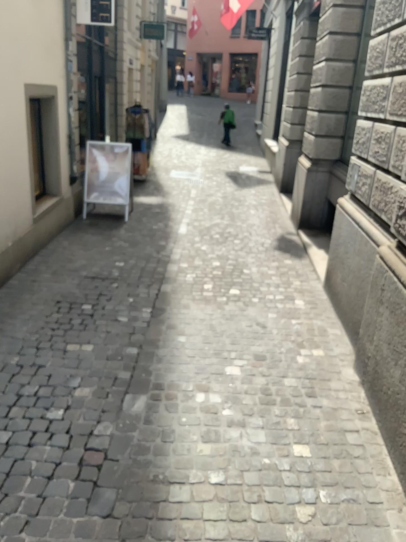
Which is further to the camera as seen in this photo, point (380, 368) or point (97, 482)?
point (380, 368)

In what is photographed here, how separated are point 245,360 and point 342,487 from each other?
3.87ft

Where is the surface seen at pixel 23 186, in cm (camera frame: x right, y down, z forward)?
(-178, -78, 453)

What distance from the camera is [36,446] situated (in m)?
2.28

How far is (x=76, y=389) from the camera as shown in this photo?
2.74 metres

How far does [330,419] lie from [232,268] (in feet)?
7.98

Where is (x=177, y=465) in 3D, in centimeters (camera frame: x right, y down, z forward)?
(-12, 97, 221)

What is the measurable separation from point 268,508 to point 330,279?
278 cm

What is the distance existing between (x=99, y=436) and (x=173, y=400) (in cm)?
50

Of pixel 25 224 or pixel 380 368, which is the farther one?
pixel 25 224

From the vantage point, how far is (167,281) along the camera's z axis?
4.51m

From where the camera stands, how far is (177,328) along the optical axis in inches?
142

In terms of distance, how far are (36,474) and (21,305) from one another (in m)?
1.94

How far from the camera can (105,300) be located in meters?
4.00

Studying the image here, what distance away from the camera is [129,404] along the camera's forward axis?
2.64 m

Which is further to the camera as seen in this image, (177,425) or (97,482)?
(177,425)

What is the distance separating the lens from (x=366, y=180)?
3.44m

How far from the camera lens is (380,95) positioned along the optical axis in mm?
3354

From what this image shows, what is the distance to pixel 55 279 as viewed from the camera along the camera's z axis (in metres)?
4.39

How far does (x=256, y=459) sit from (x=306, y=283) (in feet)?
8.27

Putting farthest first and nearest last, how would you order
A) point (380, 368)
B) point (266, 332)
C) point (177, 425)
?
point (266, 332) → point (380, 368) → point (177, 425)

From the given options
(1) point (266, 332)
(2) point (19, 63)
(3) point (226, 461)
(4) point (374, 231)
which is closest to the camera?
(3) point (226, 461)

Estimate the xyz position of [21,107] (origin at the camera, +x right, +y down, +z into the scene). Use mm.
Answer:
(-1741, -1509, 4395)
